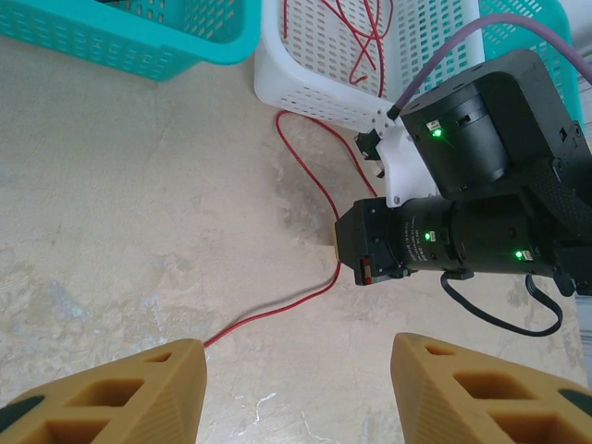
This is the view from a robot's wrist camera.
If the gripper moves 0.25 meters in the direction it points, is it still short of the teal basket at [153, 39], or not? no
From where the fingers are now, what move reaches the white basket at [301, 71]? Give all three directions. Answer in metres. 0.004 meters right, then 0.054 meters up, then 0.210 meters forward
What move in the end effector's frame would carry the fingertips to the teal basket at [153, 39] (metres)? 0.082 meters left, then 0.075 meters up, then 0.160 meters forward
